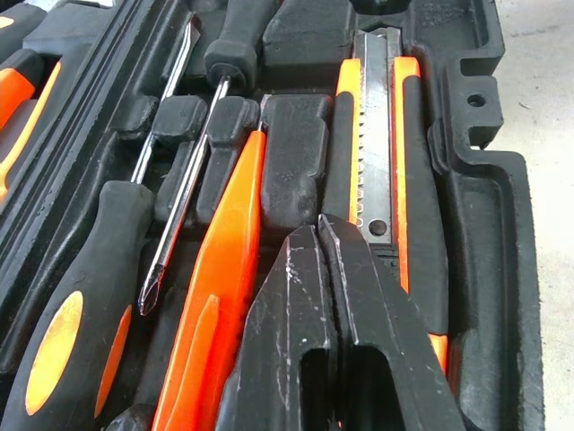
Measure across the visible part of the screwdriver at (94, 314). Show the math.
True span ≈ 2.2 cm
Edge pixels: (51, 297), (127, 328)
Span in the image = √((127 - 51)² + (328 - 297)²) = 82 px
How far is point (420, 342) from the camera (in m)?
0.058
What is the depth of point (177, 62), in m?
0.148
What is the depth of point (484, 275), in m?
0.083
